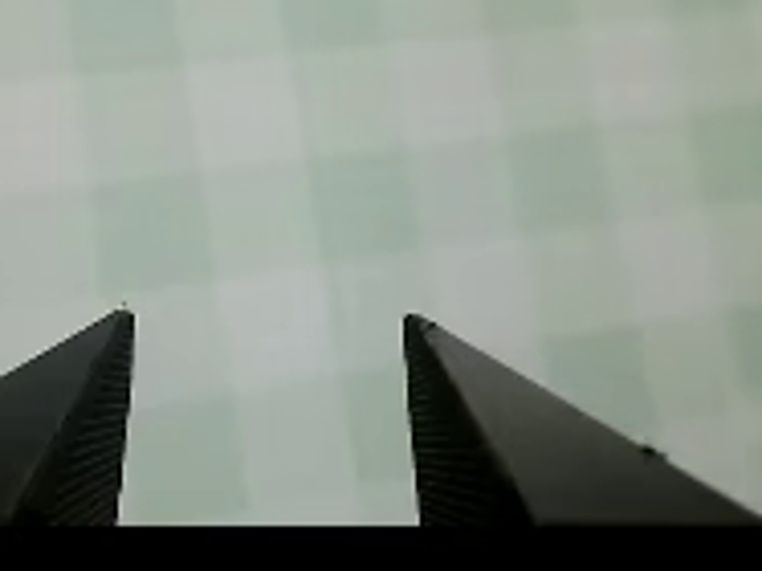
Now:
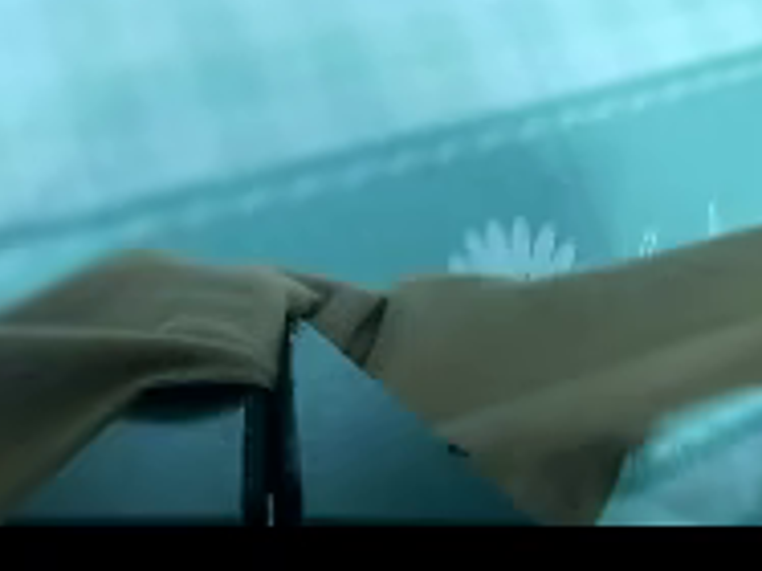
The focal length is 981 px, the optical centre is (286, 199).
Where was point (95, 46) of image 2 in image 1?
[390, 274]
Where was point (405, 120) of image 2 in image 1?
out of view
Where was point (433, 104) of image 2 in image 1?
out of view
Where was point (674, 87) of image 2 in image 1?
out of view
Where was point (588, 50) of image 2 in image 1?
out of view
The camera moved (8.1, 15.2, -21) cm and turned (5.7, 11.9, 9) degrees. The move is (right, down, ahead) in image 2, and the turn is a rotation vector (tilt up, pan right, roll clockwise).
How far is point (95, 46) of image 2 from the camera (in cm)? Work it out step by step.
In image 1: (390, 274)
Lens distortion: small
Without the rotation = (390, 274) rotated by (-5.7, -11.9, -9) degrees = (205, 372)
Shift in y = 372 - 46 = 326 px
Pixels from centre = 372 - 199 = 173 px
Depth = (focal length * move down - pixels from centre * move ahead) / shift = (981 * 15.2 - 173 * (-21)) / 326 = (14911.2 - (-3633)) / 326 = 18544.2 / 326 = 56.9 cm
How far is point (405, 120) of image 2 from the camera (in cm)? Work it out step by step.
In image 1: out of view, so can't triangulate
Estimated depth ≈ 62.6 cm
